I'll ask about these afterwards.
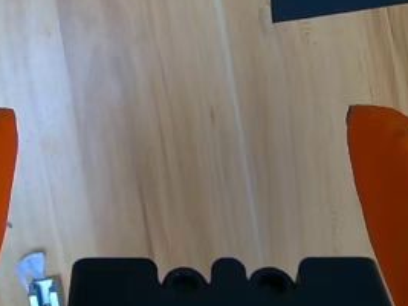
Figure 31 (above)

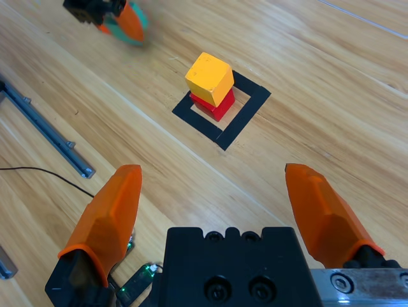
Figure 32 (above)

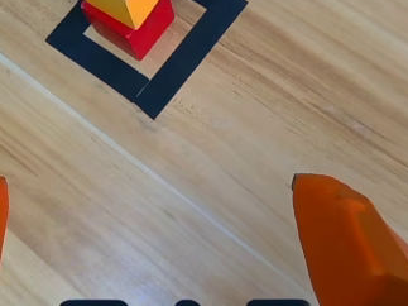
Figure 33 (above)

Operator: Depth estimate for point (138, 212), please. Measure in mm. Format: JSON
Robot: {"value_mm": 320}
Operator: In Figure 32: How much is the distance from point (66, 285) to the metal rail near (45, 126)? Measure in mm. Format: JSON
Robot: {"value_mm": 404}
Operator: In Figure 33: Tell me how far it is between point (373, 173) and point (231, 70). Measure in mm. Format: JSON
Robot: {"value_mm": 109}
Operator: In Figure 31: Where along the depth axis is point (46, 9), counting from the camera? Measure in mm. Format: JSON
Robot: {"value_mm": 323}
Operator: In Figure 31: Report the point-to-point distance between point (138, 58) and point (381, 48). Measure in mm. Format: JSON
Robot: {"value_mm": 140}
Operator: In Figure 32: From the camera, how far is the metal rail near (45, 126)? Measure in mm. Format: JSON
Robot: {"value_mm": 402}
